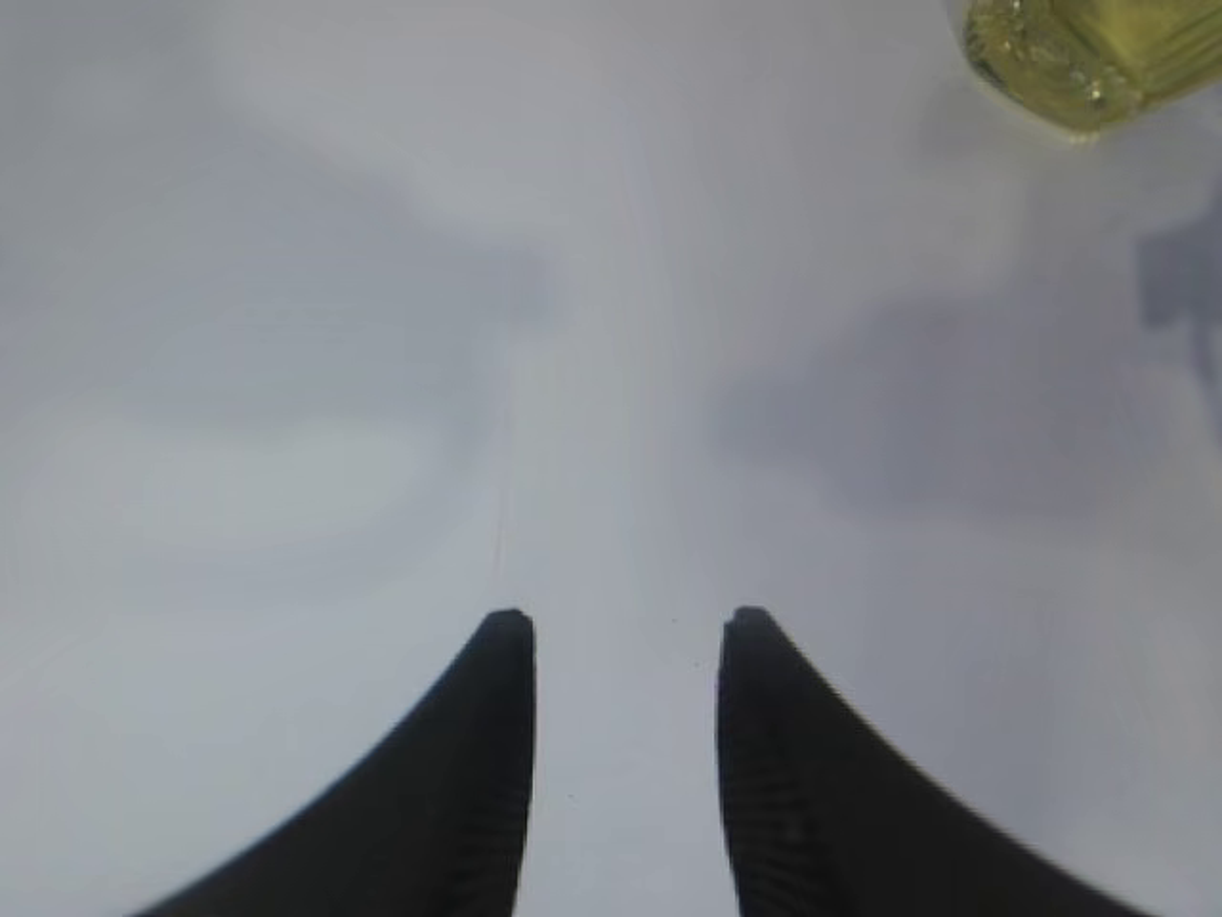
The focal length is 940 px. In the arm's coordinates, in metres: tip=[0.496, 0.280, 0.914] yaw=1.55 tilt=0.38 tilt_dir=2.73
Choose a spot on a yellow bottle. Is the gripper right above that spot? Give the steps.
Yellow bottle: at (1089, 65)
Spot straight below the gripper: (542, 531)
Offset right in the picture ~ 0.156 m
Offset up in the picture ~ 0.135 m
Picture right, in the arm's axes = (cos(yaw), sin(yaw)) = (cos(1.55), sin(1.55)) = (0.021, 1.000)
Picture up, in the arm's axes = (-sin(yaw), cos(yaw)) = (-1.000, 0.021)
Move = offset right * picture right + offset up * picture up = 0.156 * (0.021, 1.000) + 0.135 * (-1.000, 0.021) = (-0.132, 0.159) m
Goal = tip + move = (0.496, 0.280) + (-0.132, 0.159) = (0.364, 0.439) m
Length of the move = sqrt((-0.132)**2 + 0.159**2) = 0.207 m
Lined up (within 0.02 m)? 0.207 >= 0.02, so no
